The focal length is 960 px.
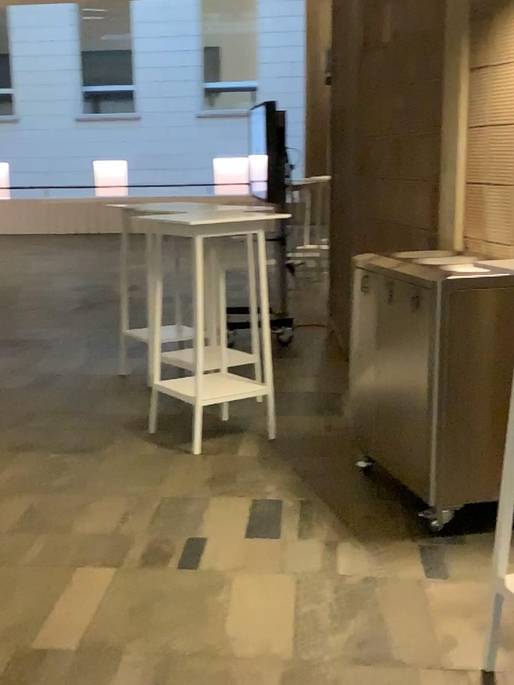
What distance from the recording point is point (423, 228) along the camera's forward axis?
16.4ft

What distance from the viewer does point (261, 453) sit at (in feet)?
15.7

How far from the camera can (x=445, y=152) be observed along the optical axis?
4.68 metres

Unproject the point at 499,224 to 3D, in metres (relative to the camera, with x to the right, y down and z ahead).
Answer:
(1.05, -0.51, 4.23)

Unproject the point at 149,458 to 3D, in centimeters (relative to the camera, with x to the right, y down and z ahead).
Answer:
(-54, 58, 474)

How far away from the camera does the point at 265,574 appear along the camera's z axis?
341 cm

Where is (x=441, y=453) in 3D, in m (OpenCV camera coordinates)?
(0.71, 0.43, 3.74)

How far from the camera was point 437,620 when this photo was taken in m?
3.06

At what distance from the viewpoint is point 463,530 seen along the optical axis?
381cm

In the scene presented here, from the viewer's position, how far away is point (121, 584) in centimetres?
333

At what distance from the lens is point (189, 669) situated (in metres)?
2.77

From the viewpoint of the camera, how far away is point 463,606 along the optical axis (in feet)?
10.3
